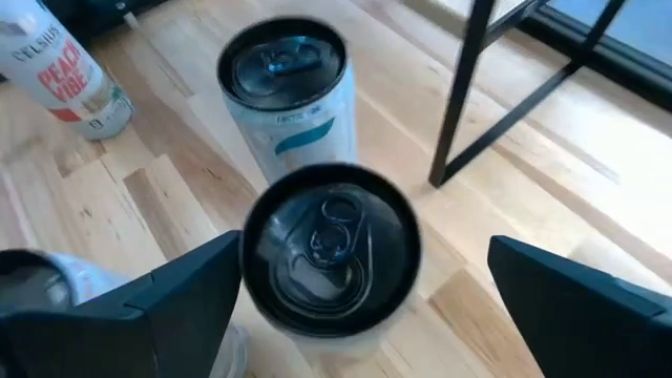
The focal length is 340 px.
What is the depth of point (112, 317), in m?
0.05
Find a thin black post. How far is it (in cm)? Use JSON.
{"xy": [462, 86], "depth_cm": 18.2}
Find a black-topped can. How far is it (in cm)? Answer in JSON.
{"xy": [333, 250], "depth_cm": 9.9}
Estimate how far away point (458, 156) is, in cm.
29.0
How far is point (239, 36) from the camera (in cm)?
14.5
